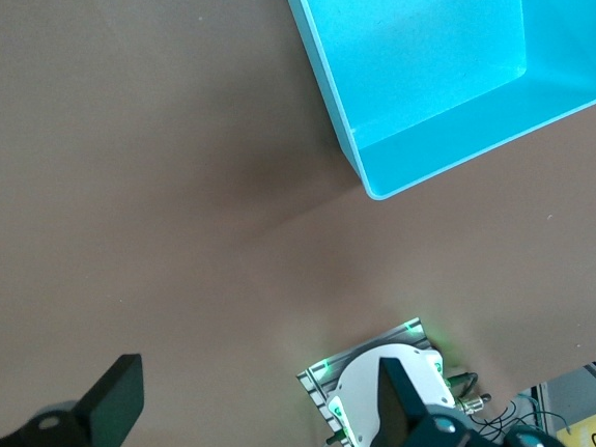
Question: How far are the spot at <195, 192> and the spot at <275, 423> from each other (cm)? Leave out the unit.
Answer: 40.7

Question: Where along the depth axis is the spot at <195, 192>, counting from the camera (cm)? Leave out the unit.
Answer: 42.8

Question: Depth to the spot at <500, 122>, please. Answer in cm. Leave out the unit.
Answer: 38.1

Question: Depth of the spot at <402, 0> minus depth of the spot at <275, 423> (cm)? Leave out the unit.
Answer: -24.8

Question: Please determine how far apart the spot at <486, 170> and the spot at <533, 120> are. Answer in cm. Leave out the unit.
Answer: 12.8

